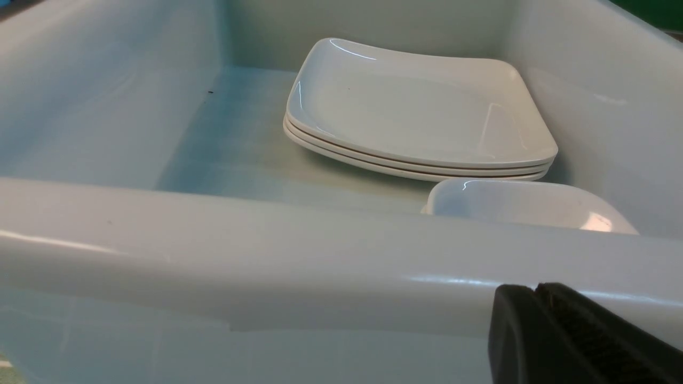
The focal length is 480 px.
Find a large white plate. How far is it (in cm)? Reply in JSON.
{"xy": [435, 111], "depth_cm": 48.5}
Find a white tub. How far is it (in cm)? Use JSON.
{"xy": [328, 287], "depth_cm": 12.2}
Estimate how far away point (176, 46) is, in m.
0.411
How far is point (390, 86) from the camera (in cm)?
51.4
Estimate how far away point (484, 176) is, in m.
0.389
